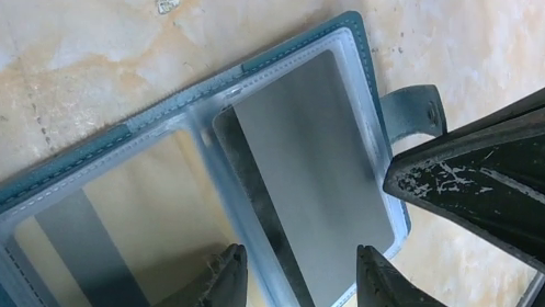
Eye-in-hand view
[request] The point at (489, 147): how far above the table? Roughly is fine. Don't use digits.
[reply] Six centimetres
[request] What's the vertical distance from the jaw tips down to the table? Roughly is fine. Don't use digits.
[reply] Two centimetres
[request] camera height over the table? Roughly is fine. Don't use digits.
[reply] Thirteen centimetres
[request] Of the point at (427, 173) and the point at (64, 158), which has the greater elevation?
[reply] The point at (427, 173)
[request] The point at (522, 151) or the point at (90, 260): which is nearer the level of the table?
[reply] The point at (90, 260)
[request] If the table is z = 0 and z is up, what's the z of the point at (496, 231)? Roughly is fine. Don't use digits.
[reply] Six centimetres
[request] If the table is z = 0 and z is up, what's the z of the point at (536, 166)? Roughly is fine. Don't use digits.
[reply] Seven centimetres
